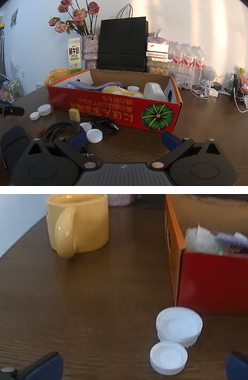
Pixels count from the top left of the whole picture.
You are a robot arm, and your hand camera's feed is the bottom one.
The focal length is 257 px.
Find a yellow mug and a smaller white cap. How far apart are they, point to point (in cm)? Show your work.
Yellow mug: at (78, 221), depth ≈ 33.6 cm
Smaller white cap: at (168, 357), depth ≈ 20.0 cm
Gap in the image plane ≈ 18.6 cm
Depth gap = 33.6 − 20.0 = 13.6 cm
Straight-line distance = √(gap in the image plane² + depth gap²) = √(18.6² + 13.6²) = 23.0 cm
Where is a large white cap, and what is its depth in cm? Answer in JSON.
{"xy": [179, 326], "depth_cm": 22.2}
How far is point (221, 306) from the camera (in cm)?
25.2
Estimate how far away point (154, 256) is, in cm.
37.0
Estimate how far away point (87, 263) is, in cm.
34.6
